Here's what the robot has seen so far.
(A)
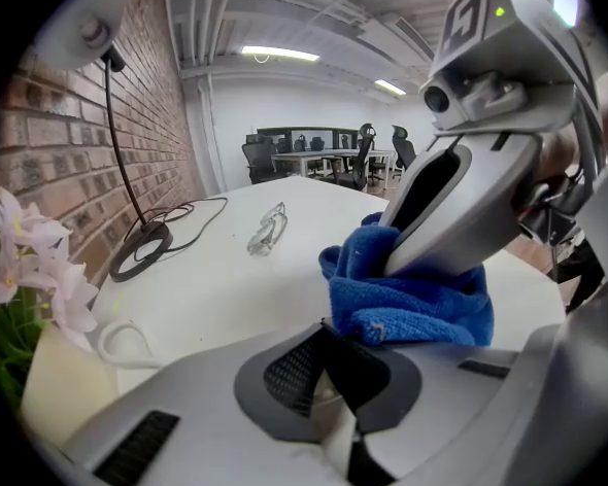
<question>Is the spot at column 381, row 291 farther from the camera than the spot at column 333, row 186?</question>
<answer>no</answer>
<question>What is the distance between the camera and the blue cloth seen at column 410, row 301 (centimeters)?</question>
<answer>The depth is 5.8 cm.</answer>
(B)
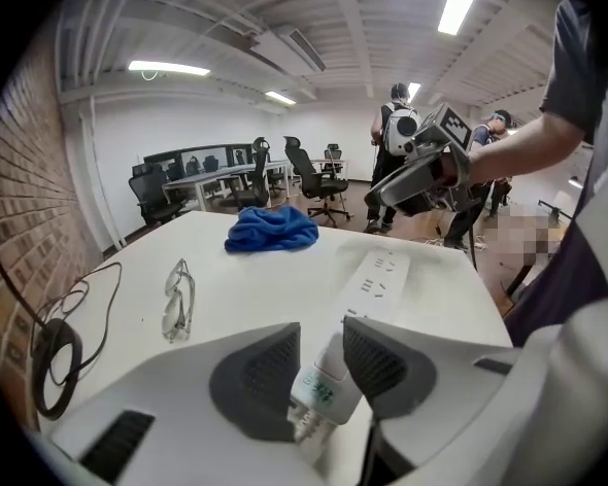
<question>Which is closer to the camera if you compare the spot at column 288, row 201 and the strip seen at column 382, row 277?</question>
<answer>Looks like the strip seen at column 382, row 277.</answer>
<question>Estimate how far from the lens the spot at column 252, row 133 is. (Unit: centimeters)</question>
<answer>The depth is 398.7 cm.</answer>
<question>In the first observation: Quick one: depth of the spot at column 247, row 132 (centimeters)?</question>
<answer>Its depth is about 284.9 cm.</answer>
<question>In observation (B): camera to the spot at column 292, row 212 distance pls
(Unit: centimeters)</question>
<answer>Depth: 26.7 cm.</answer>
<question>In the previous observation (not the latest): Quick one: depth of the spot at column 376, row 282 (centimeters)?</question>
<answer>Looks like 6.9 cm.</answer>
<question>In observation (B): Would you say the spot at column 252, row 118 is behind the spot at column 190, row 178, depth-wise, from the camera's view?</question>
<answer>yes</answer>
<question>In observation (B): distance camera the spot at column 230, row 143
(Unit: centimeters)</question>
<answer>The depth is 357.8 cm.</answer>
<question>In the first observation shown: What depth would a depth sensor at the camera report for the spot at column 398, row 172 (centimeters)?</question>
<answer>The depth is 350.2 cm.</answer>
